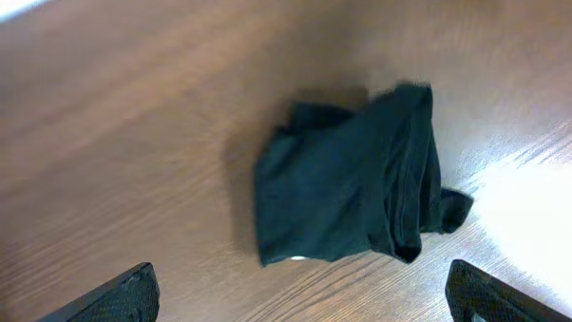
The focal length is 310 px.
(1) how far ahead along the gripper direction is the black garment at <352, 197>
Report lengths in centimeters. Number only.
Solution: 20.3
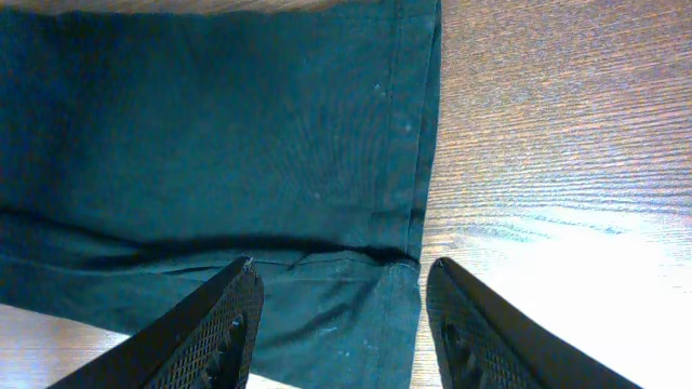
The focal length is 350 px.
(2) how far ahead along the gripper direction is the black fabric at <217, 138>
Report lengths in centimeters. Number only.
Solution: 18.0
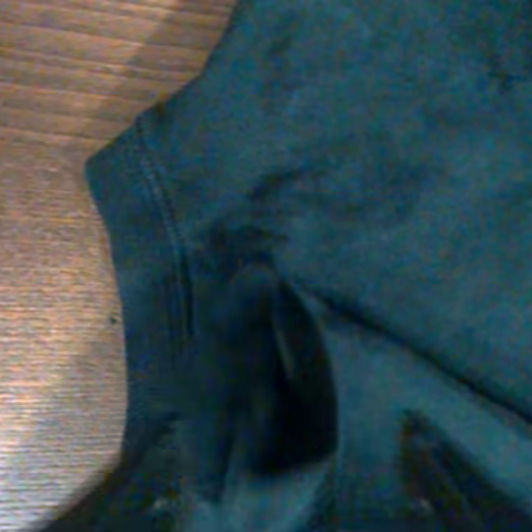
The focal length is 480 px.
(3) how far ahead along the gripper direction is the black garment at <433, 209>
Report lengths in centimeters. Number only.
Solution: 8.7
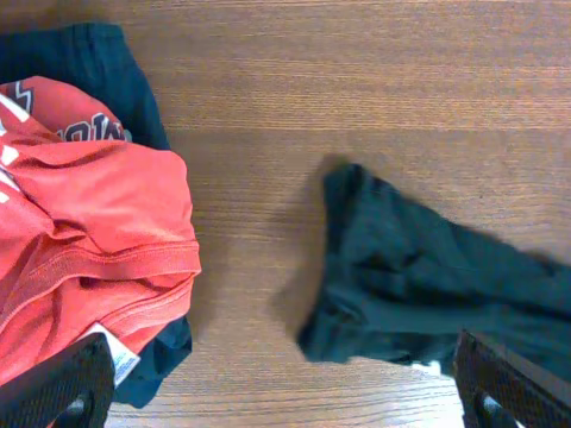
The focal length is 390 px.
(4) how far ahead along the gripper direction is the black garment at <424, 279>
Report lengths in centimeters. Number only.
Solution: 21.7
